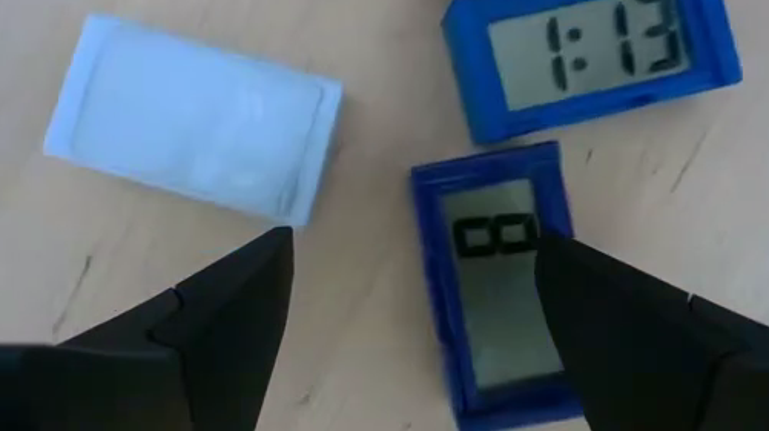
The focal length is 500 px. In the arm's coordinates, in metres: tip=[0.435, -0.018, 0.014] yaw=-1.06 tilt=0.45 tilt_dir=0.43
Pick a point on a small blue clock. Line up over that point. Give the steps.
Small blue clock: at (493, 284)
Where the gripper would land: (404, 244)
Gap right in the picture ≈ 0.019 m
Gap up in the picture ≈ -0.009 m
Picture right, in the arm's axes = (cos(yaw), sin(yaw)) = (cos(-1.06), sin(-1.06)) = (0.489, -0.872)
Picture up, in the arm's axes = (-sin(yaw), cos(yaw)) = (0.872, 0.489)
Move = gap right × picture right + gap up × picture up = 0.019 × (0.489, -0.872) + (-0.009) × (0.872, 0.489) = (0.001, -0.021) m
Target = tip + move = (0.435, -0.018) + (0.001, -0.021) = (0.436, -0.039) m
Distance to move = √(0.001² + (-0.021)²) = 0.021 m
Lined up to begin with (within 0.02 m)? 0.021 ≥ 0.02, so no
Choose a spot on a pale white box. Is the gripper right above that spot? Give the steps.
Pale white box: at (191, 137)
Where the gripper would land: (404, 244)
Gap right in the picture ≈ -0.049 m
Gap up in the picture ≈ 0.025 m
Picture right, in the arm's axes = (cos(yaw), sin(yaw)) = (cos(-1.06), sin(-1.06)) = (0.489, -0.872)
Picture up, in the arm's axes = (-sin(yaw), cos(yaw)) = (0.872, 0.489)
Move = gap right × picture right + gap up × picture up = -0.049 × (0.489, -0.872) + 0.025 × (0.872, 0.489) = (-0.002, 0.055) m
Target = tip + move = (0.435, -0.018) + (-0.002, 0.055) = (0.433, 0.037) m
Distance to move = √((-0.002)² + 0.055²) = 0.055 m
Lined up (within 0.02 m)? 0.055 ≥ 0.02, so no
